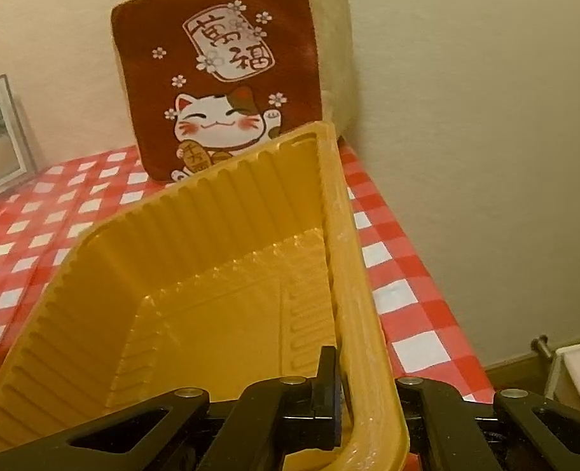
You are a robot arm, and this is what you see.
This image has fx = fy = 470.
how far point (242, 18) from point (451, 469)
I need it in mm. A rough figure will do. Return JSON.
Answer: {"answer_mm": 448}
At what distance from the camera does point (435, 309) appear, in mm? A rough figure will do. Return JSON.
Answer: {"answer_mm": 287}
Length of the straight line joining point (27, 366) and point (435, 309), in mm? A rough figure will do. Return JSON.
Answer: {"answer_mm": 241}
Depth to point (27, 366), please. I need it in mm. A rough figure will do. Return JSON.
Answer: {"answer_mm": 207}
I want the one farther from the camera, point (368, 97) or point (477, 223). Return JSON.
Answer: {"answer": "point (477, 223)"}
